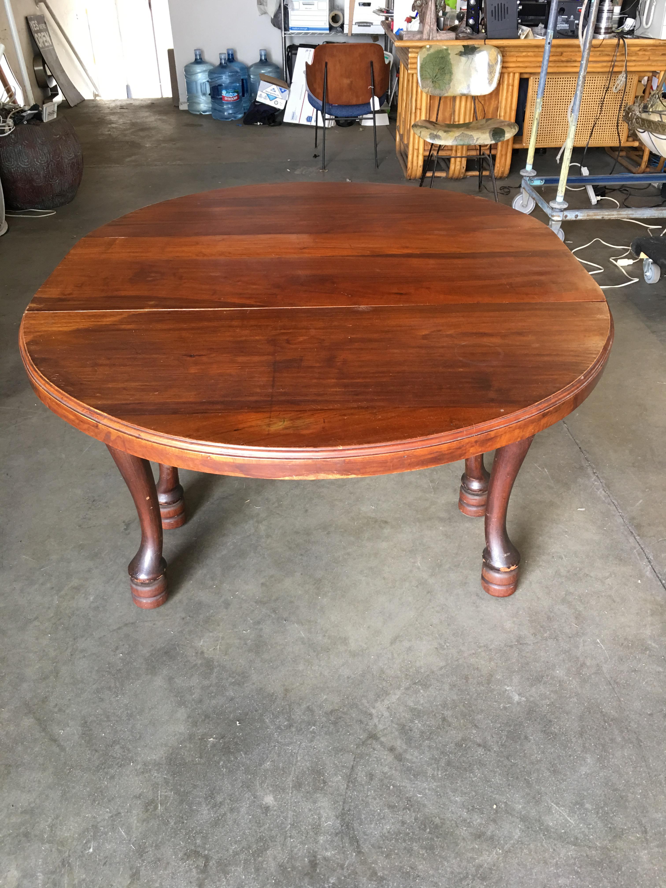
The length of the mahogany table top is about 1.55m.
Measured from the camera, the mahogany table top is 2.65m away.
